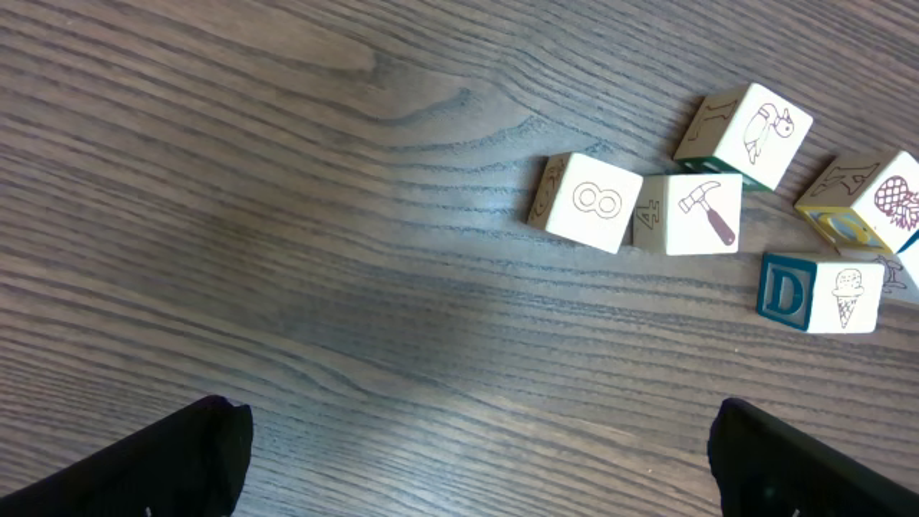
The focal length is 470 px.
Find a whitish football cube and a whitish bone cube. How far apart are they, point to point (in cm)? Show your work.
Whitish football cube: at (582, 208), depth ≈ 17.1 cm
Whitish bone cube: at (687, 207), depth ≈ 17.8 cm
Difference in the image plane ≈ 4.2 cm
Depth difference = 17.8 − 17.1 = 0.7 cm
Distance = √(difference in the image plane² + depth difference²) = √(4.2² + 0.7²) = 4.3 cm
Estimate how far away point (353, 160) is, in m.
0.189
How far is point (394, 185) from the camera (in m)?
0.192
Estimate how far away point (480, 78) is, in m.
0.190
